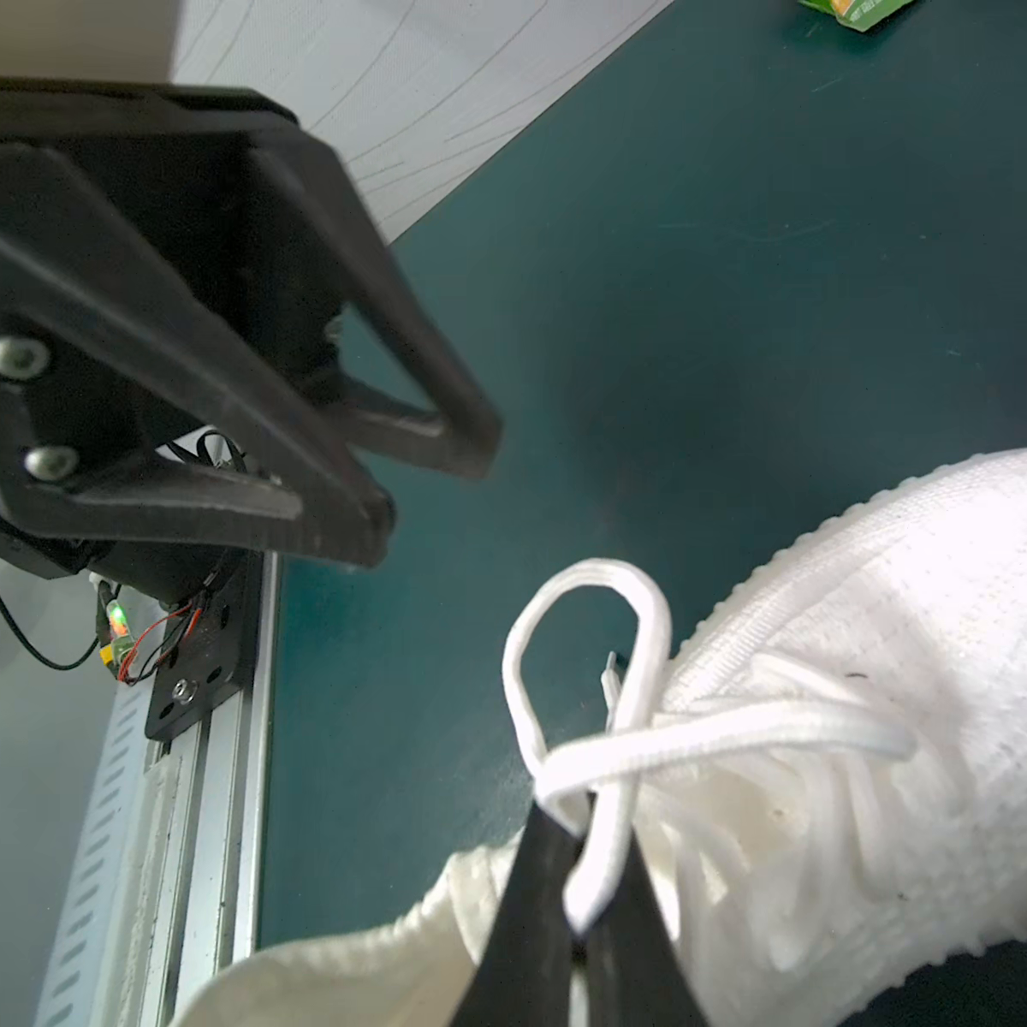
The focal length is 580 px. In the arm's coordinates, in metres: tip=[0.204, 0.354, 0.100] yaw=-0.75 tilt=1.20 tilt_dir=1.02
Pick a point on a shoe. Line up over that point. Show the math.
Shoe: at (870, 793)
Where the gripper would land: (712, 906)
Error right in the image ≈ 0.047 m
Error up in the image ≈ 0.007 m
Image right, in the arm's axes = (cos(yaw), sin(yaw)) = (cos(-0.75), sin(-0.75)) = (0.732, -0.682)
Image up, in the arm's axes = (-sin(yaw), cos(yaw)) = (0.682, 0.732)
Move = error right × image right + error up × image up = 0.047 × (0.732, -0.682) + 0.007 × (0.682, 0.732) = (0.039, -0.027) m
Goal = tip + move = (0.204, 0.354) + (0.039, -0.027) = (0.243, 0.327) m
Length of the move = √(0.039² + (-0.027)²) = 0.047 m
Lined up before the move (within 0.02 m)? 0.047 ≥ 0.02, so no
